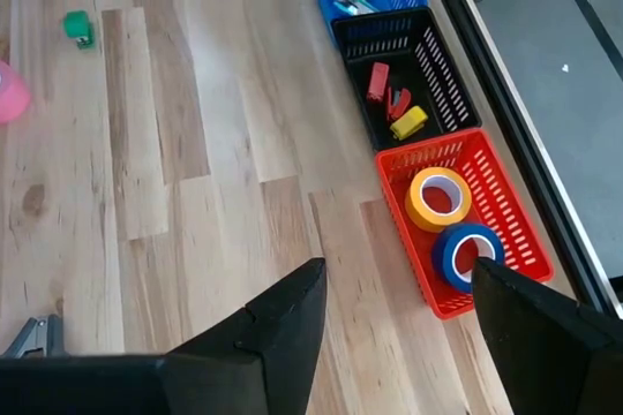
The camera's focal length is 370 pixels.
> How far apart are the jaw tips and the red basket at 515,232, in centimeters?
approx. 26.9cm
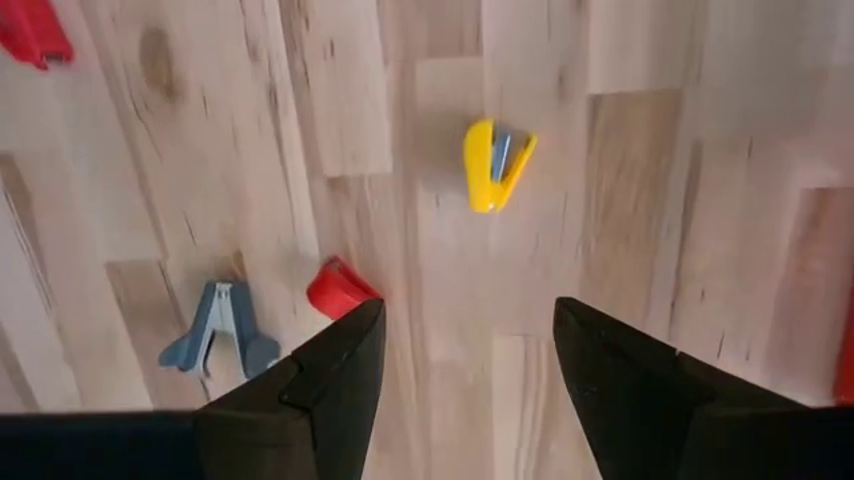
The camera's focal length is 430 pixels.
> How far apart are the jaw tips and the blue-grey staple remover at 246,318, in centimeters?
approx. 17.4cm
